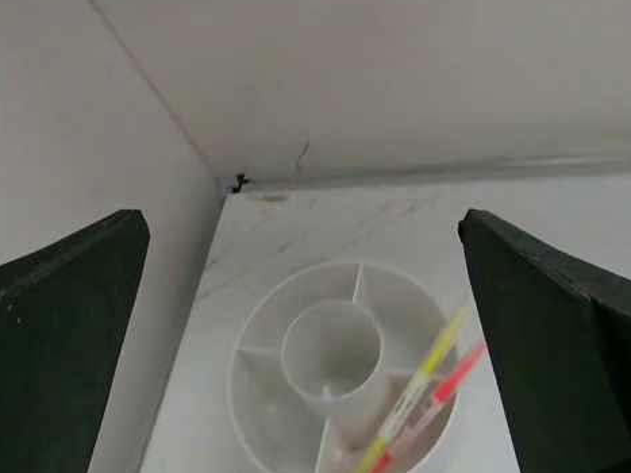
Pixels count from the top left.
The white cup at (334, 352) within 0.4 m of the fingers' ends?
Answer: Yes
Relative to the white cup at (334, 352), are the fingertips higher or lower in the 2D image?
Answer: Higher
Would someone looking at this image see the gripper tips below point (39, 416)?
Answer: No
